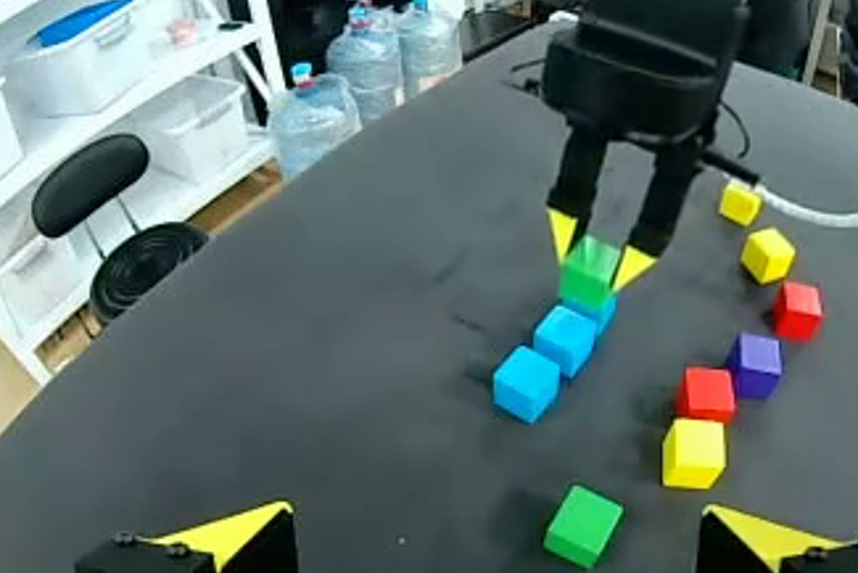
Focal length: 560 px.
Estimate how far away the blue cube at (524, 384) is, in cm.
34.7
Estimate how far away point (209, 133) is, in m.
1.484
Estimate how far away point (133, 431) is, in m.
0.334
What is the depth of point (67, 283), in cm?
122.4
